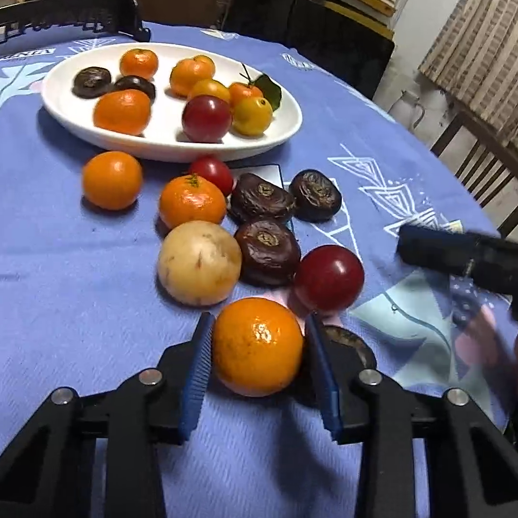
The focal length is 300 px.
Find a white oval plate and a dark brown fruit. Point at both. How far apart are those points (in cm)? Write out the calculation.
White oval plate: at (159, 143), depth ≈ 16.8 cm
Dark brown fruit: at (256, 198), depth ≈ 18.7 cm
Offset across the image ≈ 6.8 cm
Depth offset = 18.7 - 16.8 = 1.9 cm
Straight-line distance = √(offset across the image² + depth offset²) = √(6.8² + 1.9²) = 7.1 cm
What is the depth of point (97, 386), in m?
0.10
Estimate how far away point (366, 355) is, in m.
0.12
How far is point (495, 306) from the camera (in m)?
0.23
